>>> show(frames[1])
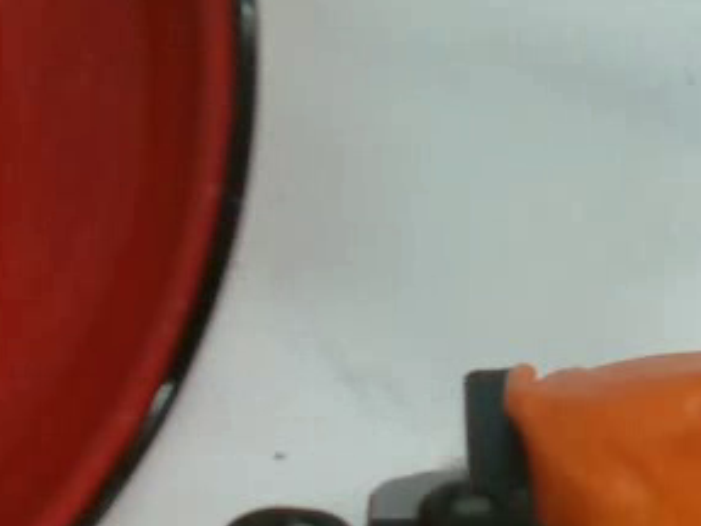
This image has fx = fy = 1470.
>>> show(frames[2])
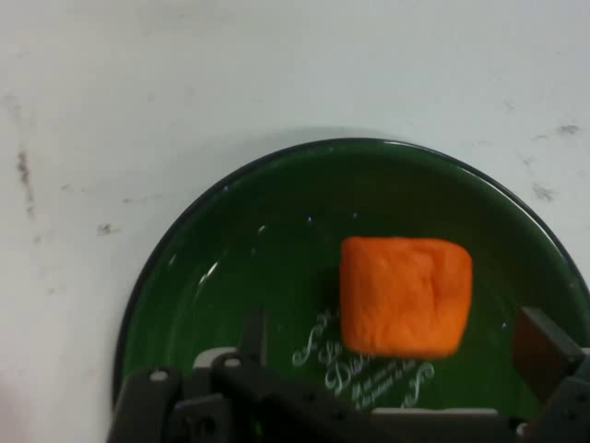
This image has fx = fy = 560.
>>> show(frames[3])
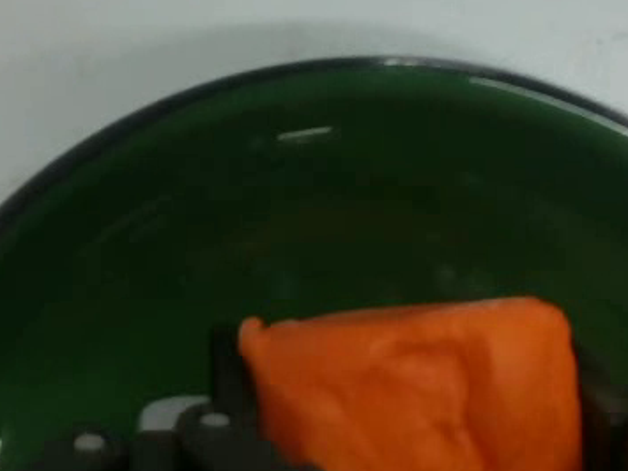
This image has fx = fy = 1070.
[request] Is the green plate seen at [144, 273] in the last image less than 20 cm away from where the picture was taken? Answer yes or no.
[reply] No
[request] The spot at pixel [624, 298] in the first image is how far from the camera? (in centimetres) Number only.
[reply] 27.0
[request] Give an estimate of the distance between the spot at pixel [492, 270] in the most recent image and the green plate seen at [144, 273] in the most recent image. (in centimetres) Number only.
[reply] 8.5
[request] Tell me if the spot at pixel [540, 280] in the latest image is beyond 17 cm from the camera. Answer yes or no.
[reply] Yes
